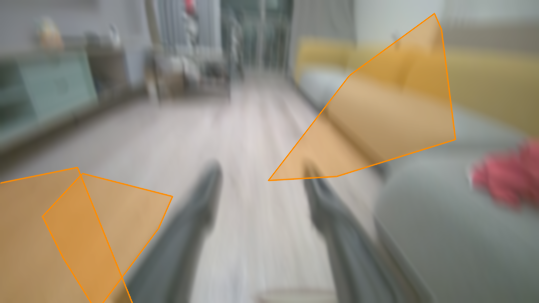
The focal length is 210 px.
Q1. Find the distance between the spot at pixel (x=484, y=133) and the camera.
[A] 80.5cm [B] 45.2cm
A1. A

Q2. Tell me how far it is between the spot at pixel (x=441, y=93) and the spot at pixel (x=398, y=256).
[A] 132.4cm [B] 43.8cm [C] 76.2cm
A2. A

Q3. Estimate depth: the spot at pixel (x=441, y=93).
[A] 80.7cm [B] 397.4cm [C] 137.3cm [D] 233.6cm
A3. C

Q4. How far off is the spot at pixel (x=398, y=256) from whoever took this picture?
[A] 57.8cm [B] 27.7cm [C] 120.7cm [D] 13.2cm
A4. A

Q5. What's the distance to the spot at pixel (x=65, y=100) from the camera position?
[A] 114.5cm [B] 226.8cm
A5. A

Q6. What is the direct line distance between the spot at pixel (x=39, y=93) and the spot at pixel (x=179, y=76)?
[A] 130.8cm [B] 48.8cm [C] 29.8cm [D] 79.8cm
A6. A

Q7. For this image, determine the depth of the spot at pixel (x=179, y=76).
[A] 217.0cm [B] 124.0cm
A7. A

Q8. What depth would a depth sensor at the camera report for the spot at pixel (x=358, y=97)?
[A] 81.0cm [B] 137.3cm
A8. B

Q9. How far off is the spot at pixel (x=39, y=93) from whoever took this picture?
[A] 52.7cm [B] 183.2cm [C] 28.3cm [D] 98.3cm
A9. D

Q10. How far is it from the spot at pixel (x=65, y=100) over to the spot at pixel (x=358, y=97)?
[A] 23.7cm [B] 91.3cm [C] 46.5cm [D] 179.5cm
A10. D

